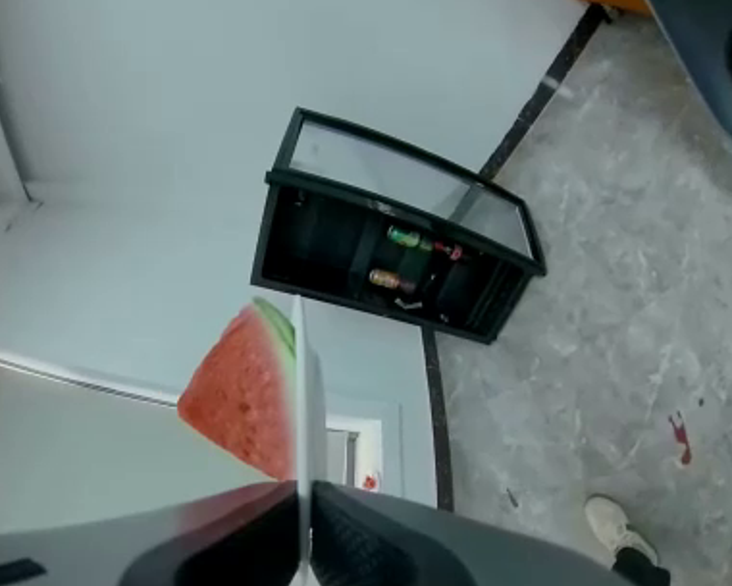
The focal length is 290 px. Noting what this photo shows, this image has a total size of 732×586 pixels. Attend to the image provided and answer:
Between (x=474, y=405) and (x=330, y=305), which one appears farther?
(x=330, y=305)

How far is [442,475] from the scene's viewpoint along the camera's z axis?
1.196 metres

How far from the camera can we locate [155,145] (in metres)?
1.187

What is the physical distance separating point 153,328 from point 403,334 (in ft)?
4.280

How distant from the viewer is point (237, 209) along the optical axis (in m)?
1.562

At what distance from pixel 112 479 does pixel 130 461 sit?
0.110 metres

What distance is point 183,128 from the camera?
1.165 m

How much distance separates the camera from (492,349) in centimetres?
126.3

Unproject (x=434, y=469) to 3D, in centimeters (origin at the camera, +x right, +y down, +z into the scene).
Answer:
(34.3, 79.8, 119.4)

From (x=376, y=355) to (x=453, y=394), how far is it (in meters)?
0.441

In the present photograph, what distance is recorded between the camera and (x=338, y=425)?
1.284 m

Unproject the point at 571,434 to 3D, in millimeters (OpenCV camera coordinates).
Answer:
(701, 432, 816)

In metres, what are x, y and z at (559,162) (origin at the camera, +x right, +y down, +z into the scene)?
(0.816, -0.562, 1.130)

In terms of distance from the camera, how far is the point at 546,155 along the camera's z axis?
1204 millimetres

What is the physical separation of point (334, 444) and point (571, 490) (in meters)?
0.991

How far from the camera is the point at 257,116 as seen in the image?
1198mm

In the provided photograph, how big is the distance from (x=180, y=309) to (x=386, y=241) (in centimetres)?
102.3

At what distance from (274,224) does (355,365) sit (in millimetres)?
775

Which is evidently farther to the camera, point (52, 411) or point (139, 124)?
point (139, 124)

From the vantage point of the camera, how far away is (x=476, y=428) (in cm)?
119.5
